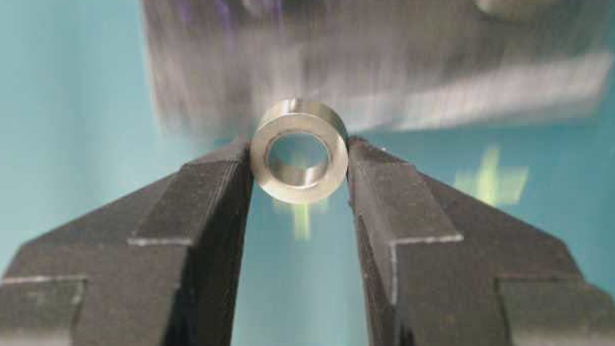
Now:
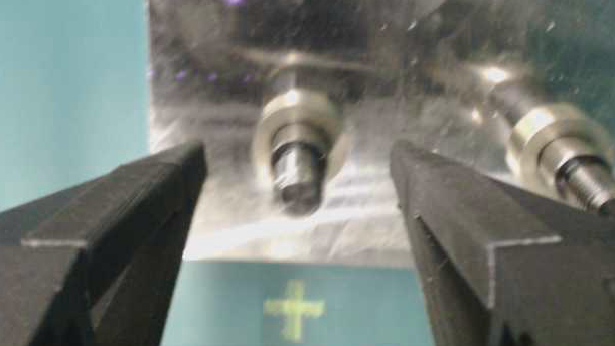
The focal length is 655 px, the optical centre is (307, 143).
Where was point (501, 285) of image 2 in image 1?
on the gripper
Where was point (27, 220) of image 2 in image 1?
on the gripper
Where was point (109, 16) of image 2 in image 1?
out of view
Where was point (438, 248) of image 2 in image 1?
on the gripper
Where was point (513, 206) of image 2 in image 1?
on the gripper
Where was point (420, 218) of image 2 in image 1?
on the gripper
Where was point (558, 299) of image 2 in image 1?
on the gripper
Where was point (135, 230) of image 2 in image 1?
on the gripper
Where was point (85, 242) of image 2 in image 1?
on the gripper
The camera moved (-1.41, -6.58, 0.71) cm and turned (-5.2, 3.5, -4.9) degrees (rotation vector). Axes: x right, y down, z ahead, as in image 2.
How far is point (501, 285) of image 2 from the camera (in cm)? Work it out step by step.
In image 1: it moves with the camera, so can't triangulate
Depth ≈ 9.1 cm
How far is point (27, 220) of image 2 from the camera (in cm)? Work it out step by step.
In image 1: it moves with the camera, so can't triangulate
Depth ≈ 9.8 cm
